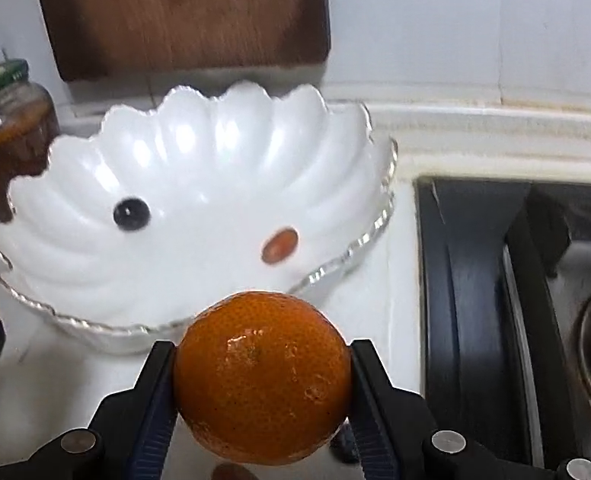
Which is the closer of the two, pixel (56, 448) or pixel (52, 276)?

Pixel (56, 448).

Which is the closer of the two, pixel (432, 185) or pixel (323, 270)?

Pixel (323, 270).

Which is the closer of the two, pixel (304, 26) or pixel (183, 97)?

Pixel (304, 26).

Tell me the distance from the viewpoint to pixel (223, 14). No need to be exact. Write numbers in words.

Three hundred forty-five millimetres.

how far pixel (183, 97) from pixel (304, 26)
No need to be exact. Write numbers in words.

One hundred thirty-three millimetres.

